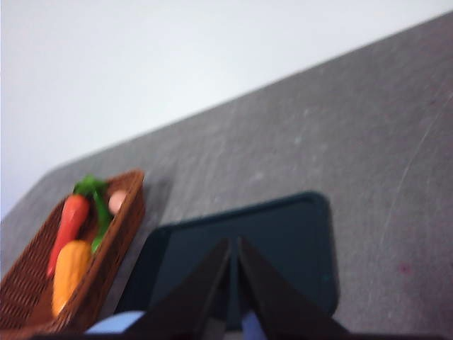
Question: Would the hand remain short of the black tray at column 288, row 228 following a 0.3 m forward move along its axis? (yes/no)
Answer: no

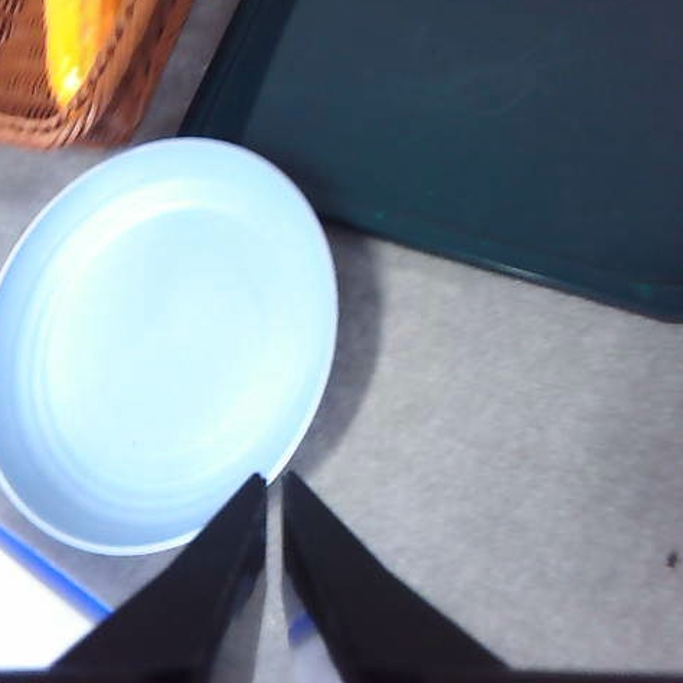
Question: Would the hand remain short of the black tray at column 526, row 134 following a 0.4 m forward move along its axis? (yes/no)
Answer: no

